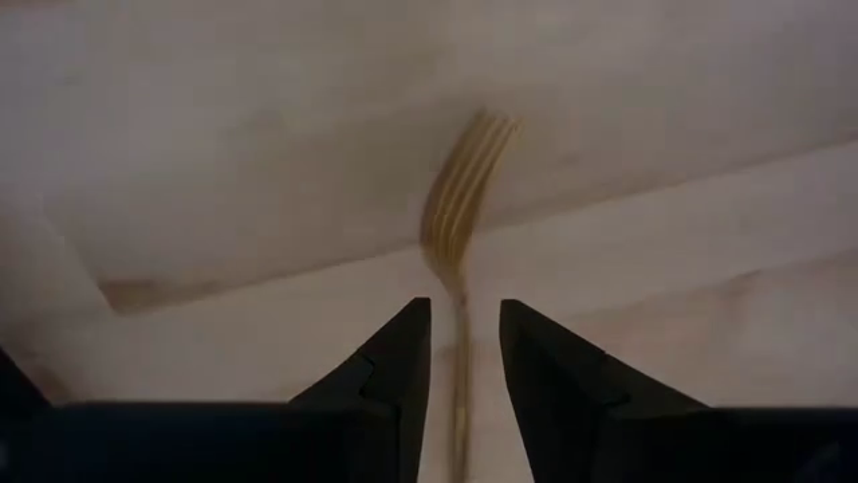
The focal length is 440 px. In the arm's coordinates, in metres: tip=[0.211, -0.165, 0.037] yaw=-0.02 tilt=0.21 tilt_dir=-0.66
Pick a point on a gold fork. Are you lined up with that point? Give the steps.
Gold fork: at (453, 201)
Where the gripper would land: (436, 233)
Gap right in the picture ≈ 0.006 m
Gap up in the picture ≈ 0.012 m
Picture right, in the arm's axes = (cos(yaw), sin(yaw)) = (cos(-0.02), sin(-0.02)) = (1.000, -0.020)
Picture up, in the arm's axes = (-sin(yaw), cos(yaw)) = (0.020, 1.000)
Move = gap right * picture right + gap up * picture up = 0.006 * (1.000, -0.020) + 0.012 * (0.020, 1.000) = (0.006, 0.012) m
Target = tip + move = (0.211, -0.165) + (0.006, 0.012) = (0.217, -0.153) m
Distance to move = sqrt(0.006^2 + 0.012^2) = 0.013 m
Lined up (within 0.02 m)? 0.013 < 0.02, so yes
